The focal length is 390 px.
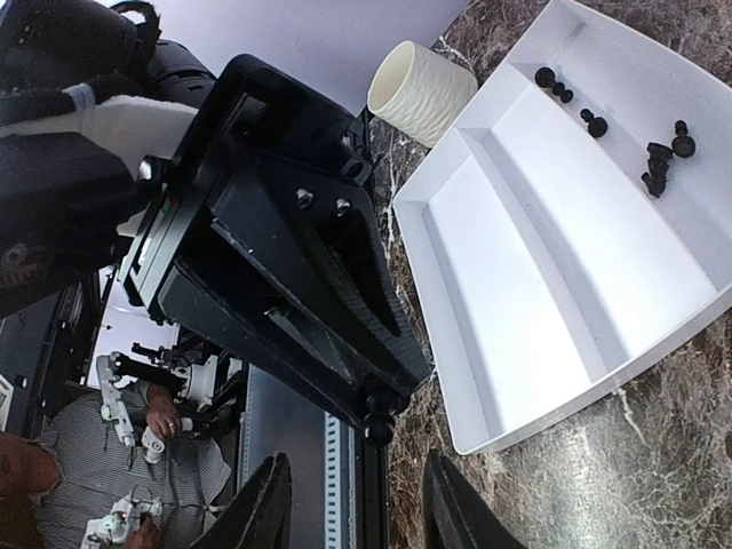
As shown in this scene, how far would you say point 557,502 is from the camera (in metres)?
0.192

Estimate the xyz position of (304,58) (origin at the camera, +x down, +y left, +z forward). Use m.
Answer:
(-0.347, 0.081, 0.562)

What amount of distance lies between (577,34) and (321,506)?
1.852 feet

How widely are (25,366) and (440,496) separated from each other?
13.812 ft

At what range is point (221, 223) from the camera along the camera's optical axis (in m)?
0.101

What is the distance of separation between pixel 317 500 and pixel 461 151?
17.03 inches

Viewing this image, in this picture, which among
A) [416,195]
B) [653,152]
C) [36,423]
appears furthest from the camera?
[36,423]

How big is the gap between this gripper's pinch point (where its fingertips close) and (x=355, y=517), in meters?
0.333

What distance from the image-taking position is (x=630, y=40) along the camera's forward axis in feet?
0.636

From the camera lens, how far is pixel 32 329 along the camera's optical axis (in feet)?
9.561

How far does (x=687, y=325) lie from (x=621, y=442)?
79 millimetres

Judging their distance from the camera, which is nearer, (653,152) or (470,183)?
(653,152)

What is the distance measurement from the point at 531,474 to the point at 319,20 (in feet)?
2.001

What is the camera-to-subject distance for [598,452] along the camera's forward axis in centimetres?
18.2

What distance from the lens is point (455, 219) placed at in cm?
35.7

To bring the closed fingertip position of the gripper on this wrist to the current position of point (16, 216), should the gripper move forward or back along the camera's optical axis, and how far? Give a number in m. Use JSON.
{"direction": "back", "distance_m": 0.038}

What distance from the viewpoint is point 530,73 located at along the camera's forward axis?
0.286 metres

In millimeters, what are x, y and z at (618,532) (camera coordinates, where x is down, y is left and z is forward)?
(142, -146, 151)

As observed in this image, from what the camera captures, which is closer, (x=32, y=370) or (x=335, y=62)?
(x=335, y=62)

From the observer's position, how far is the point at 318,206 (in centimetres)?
12.0

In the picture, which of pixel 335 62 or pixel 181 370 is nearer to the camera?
pixel 335 62

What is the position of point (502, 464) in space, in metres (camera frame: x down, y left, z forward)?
(0.132, -0.103, 0.239)

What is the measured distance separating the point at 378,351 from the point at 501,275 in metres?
0.217

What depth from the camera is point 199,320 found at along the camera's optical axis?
11.4 centimetres

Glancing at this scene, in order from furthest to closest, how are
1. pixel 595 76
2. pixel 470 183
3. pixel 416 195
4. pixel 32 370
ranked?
pixel 32 370 > pixel 416 195 > pixel 470 183 > pixel 595 76

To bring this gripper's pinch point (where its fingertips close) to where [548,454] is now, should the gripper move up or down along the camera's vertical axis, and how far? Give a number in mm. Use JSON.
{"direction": "down", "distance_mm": 62}

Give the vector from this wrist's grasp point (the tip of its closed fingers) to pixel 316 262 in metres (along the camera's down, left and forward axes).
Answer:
(-0.055, 0.010, 0.007)
